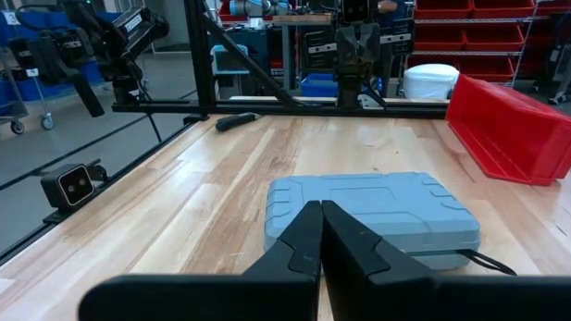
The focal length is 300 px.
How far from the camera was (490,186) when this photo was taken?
0.411 m

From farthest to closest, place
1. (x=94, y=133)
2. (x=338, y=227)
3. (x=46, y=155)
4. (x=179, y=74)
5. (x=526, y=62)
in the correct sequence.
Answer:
(x=179, y=74)
(x=526, y=62)
(x=94, y=133)
(x=46, y=155)
(x=338, y=227)

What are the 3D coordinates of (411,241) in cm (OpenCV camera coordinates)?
(11.4, 7.3, 26.8)

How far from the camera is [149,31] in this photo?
777 millimetres

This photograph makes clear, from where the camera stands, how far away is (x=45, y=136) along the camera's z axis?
2870 mm

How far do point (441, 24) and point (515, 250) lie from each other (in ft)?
12.645

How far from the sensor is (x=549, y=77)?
351.1cm

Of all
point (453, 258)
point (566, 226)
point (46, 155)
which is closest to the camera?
point (453, 258)

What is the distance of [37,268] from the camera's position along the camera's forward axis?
308 mm

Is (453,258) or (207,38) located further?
(207,38)

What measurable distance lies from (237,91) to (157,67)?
2.731 metres

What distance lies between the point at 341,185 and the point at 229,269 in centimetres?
14.8

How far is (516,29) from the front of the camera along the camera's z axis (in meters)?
3.365

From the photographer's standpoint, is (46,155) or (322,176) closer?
(322,176)

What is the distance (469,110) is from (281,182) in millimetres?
462

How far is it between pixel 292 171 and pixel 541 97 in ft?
14.496

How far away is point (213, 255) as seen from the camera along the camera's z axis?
1.029 feet

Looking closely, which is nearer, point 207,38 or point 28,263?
point 28,263

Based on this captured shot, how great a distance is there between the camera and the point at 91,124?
10.347 feet

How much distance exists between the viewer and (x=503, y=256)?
29.3cm

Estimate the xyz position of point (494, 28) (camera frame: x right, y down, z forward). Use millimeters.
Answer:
(2413, -1528, 3397)

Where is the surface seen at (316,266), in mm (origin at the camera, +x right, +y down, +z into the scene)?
(6, 22, 60)

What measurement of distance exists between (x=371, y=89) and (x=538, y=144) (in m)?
0.363
